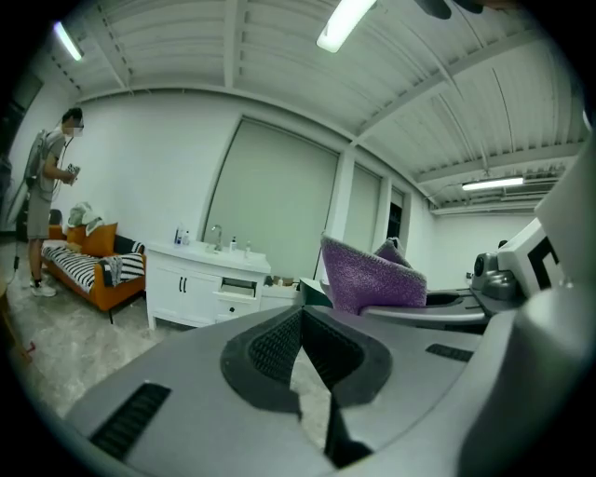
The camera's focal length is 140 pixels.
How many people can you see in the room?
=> One person.
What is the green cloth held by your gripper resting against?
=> The cloth by the gripper is purple, not green, and it appears to be held in another gripper's jaws beyond yours.
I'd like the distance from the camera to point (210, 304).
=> ~0.94 metres.
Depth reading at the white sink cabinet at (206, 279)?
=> ~0.93 metres.
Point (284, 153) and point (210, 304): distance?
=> ~1.92 metres.
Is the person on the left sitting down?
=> No, the person is standing.
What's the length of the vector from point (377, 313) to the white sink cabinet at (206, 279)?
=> ~1.17 metres.
